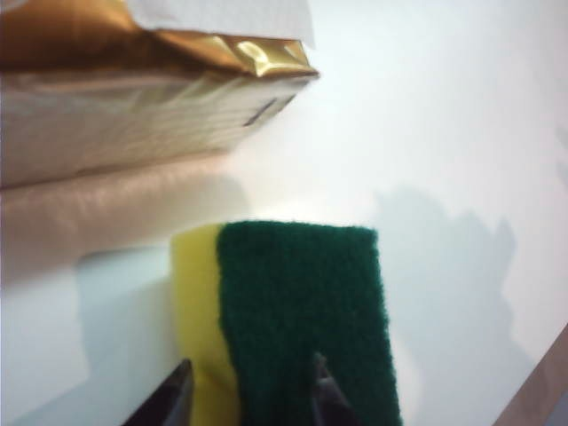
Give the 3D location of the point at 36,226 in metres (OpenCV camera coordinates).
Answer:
(-0.068, 0.003, 0.108)

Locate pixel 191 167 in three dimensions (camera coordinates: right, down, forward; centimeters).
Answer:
(-3.4, -1.6, 13.8)

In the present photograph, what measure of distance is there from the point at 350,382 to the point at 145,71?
0.272ft

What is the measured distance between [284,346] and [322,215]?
8.3cm

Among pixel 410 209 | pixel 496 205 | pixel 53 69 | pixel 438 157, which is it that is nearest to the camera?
pixel 53 69

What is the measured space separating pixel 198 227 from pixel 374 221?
0.288 feet

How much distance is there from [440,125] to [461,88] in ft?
0.145

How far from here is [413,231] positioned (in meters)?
0.201

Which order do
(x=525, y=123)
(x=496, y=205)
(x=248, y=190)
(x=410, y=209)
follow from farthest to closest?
(x=525, y=123) → (x=496, y=205) → (x=410, y=209) → (x=248, y=190)

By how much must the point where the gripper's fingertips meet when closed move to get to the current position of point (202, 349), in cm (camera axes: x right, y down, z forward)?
(-1.3, -0.4, 0.8)

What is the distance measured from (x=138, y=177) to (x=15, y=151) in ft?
0.137

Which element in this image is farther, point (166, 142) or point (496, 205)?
point (496, 205)

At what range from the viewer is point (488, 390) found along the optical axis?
206mm

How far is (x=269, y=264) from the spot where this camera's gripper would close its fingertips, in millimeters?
26

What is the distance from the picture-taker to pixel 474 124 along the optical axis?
262mm

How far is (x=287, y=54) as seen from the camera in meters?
0.105

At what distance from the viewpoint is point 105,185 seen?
0.120 metres

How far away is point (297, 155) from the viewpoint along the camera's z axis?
0.168 m

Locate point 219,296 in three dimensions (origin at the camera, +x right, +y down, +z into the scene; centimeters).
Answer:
(-1.6, 1.9, 9.2)

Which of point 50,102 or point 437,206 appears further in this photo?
point 437,206

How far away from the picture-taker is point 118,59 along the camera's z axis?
2.86 inches

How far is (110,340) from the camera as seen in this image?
4.40 inches

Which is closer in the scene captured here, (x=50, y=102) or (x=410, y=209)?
(x=50, y=102)

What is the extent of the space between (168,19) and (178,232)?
0.069m

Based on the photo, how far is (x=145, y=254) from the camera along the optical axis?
0.123m

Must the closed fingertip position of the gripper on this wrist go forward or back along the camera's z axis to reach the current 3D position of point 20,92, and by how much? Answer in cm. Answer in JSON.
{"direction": "back", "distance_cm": 2.7}

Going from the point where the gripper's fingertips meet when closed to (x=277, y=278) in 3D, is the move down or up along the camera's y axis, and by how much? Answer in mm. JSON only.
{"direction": "up", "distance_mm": 23}
